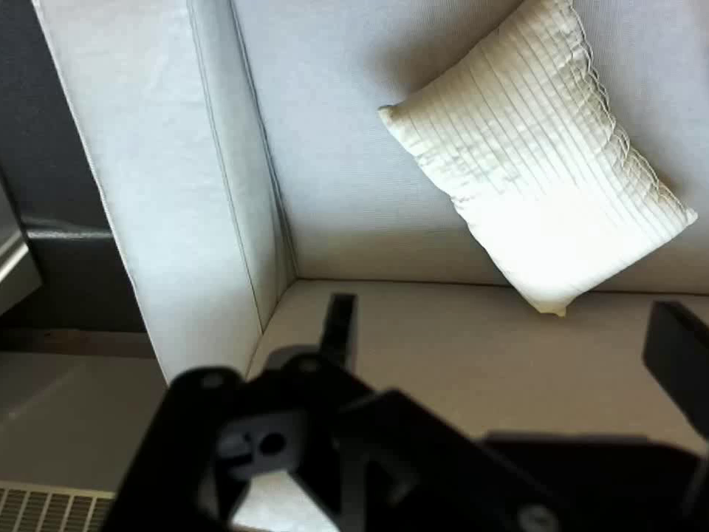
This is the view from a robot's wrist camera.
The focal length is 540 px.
How far back from the lens is the pillow at x=535, y=162?

683 millimeters

Estimate the camera's range to the couch at x=150, y=170.

861 millimeters

How far back from the lens is point x=676, y=35?

683 millimeters

Guess how far point x=211, y=23 is from the lens.

762 millimeters

Estimate depth: point x=611, y=185.

695 millimeters

